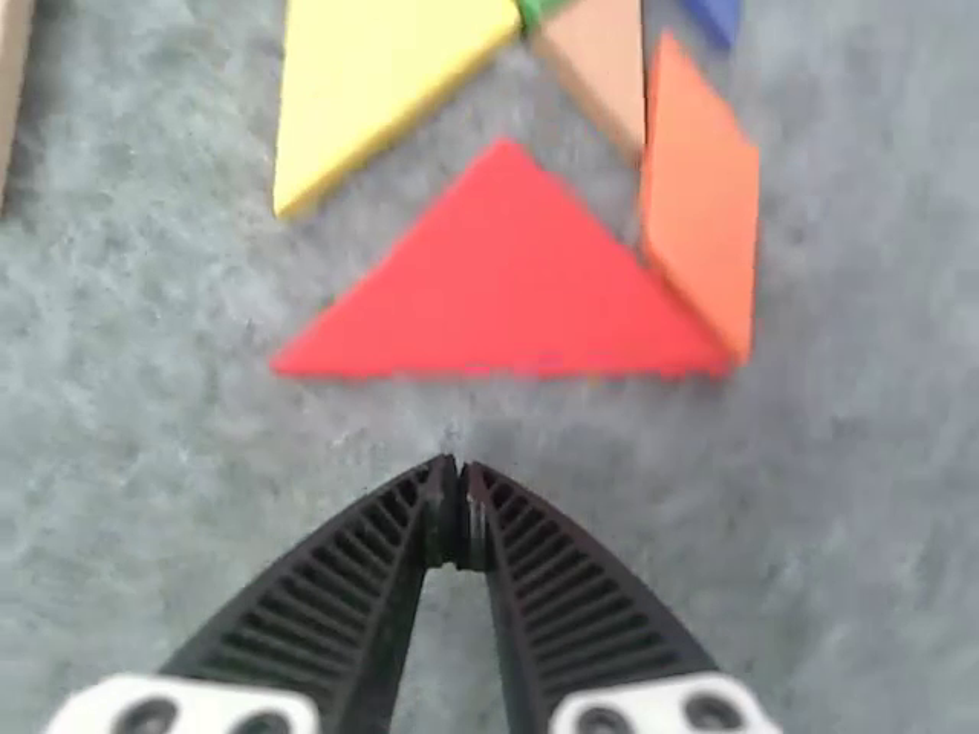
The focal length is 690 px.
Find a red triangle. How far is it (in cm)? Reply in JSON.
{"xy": [505, 282], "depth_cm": 14.1}
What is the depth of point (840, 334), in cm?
15.8
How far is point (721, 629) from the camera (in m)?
0.15
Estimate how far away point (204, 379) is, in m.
0.14
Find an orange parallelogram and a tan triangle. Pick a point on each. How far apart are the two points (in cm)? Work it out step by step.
Orange parallelogram: pixel (702, 190), depth ≈ 14.7 cm
Tan triangle: pixel (600, 63), depth ≈ 14.8 cm
Offset across the image ≈ 3.5 cm
Depth offset = 14.8 - 14.7 = 0.1 cm
Total distance = √(offset across the image² + depth offset²) = √(3.5² + 0.1²) = 3.5 cm
